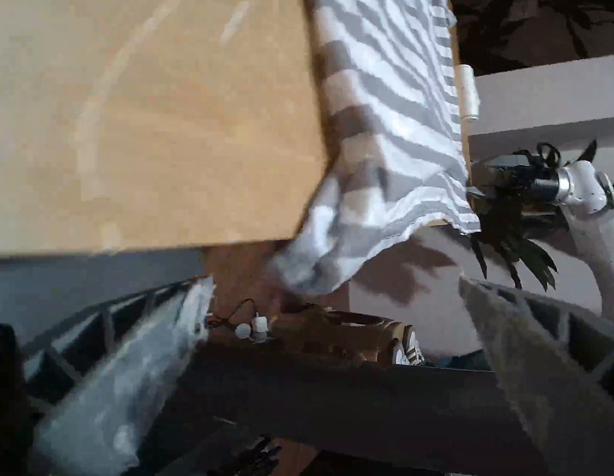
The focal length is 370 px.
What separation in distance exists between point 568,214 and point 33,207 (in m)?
0.870

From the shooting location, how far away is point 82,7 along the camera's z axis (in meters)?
0.066

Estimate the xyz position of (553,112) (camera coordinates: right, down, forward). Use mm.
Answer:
(801, -395, 1036)

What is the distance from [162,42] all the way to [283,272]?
0.299ft

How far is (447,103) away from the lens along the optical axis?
51.6 cm

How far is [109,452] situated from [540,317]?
3.91 inches

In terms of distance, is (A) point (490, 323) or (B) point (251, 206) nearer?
(A) point (490, 323)

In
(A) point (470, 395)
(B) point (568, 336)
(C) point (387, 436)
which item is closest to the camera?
(B) point (568, 336)

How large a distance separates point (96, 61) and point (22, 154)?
26 mm

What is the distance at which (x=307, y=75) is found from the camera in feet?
0.496

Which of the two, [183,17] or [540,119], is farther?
[540,119]

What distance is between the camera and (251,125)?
11.7 centimetres

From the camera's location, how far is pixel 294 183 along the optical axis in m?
0.141

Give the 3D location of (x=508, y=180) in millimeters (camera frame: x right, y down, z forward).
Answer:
(398, -107, 671)

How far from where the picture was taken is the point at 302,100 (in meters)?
0.147

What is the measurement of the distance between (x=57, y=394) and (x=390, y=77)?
0.219 metres

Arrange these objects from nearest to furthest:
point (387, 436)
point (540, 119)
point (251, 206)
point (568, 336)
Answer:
point (568, 336)
point (251, 206)
point (387, 436)
point (540, 119)

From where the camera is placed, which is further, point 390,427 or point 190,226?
point 390,427

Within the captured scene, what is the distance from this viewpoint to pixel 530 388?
79 mm

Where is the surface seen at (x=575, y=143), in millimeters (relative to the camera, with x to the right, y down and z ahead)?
(1082, -359, 1280)

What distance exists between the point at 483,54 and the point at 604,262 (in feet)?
3.902

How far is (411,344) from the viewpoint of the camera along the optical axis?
1288mm

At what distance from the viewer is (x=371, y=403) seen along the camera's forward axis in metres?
0.452
